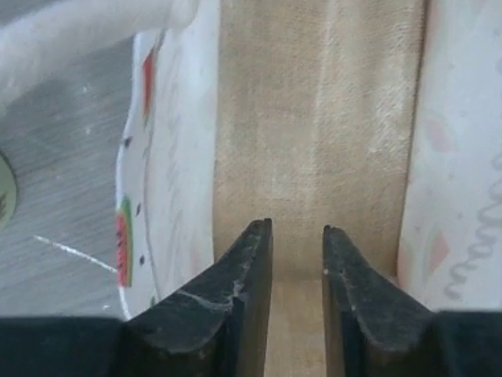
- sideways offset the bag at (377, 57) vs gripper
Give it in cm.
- Right by 4.2 centimetres
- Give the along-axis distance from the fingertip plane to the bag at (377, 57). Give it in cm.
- About 14.7 centimetres
